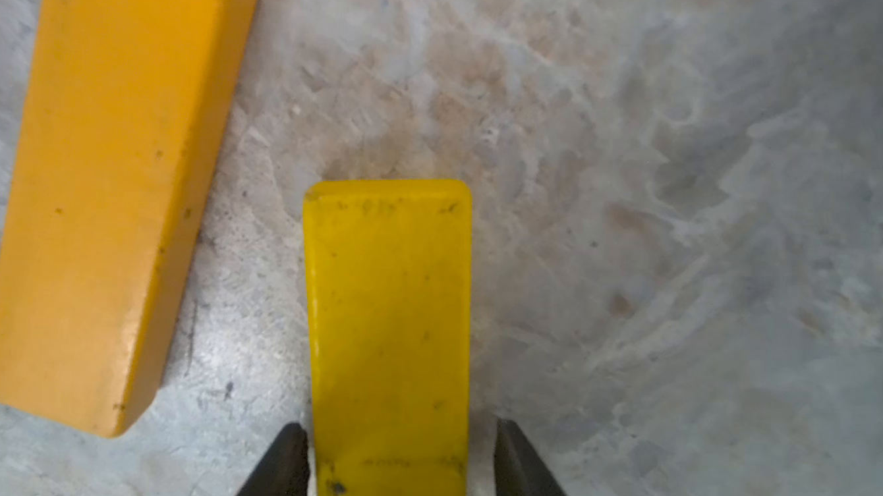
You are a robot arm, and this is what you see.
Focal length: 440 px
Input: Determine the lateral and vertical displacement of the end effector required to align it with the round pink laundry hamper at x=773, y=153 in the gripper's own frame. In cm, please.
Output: not found
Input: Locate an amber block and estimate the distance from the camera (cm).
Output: x=123, y=152, 7.9 centimetres
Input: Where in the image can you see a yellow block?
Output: x=389, y=317
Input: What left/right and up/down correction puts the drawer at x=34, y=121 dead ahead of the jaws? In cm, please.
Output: drawer not visible
